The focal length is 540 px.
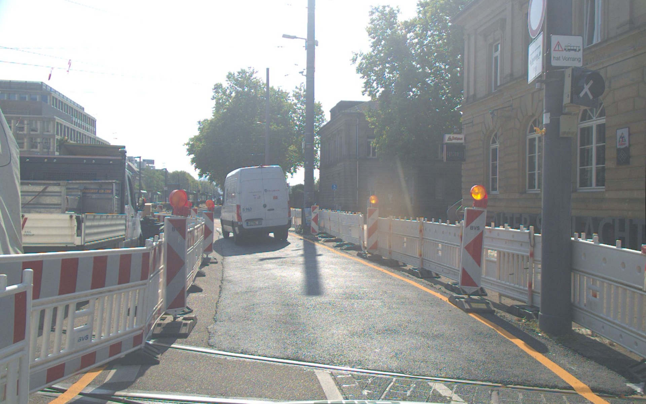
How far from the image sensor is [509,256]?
782cm

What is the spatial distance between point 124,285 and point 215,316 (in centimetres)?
266

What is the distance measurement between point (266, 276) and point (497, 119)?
54.0 feet

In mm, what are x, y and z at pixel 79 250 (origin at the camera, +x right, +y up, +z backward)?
(-3301, -661, -7204)

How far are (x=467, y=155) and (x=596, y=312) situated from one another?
21.8 m

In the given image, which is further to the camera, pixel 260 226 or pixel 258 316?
pixel 260 226

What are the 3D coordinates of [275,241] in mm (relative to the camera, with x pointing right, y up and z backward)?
(-1927, -1473, -19606)

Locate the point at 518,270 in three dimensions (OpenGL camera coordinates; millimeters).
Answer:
(2649, -952, -7573)

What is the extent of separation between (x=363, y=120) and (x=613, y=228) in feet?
131

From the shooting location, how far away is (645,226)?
1412 centimetres

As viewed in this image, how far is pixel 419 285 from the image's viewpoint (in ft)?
29.2

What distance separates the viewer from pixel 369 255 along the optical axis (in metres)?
13.8

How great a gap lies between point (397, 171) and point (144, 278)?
167 feet

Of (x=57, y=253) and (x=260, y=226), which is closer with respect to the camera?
(x=57, y=253)

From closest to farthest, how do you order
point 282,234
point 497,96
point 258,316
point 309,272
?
point 258,316, point 309,272, point 282,234, point 497,96

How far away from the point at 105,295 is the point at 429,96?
136 feet

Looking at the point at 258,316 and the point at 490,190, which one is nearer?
the point at 258,316

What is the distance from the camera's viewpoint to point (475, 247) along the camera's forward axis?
745 centimetres

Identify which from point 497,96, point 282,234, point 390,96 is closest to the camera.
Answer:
point 282,234

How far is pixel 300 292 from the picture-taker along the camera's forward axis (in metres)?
8.52

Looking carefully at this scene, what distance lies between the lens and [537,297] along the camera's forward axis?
708cm

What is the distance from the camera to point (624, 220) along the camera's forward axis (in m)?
14.9

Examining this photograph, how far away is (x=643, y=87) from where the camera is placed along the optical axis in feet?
48.5
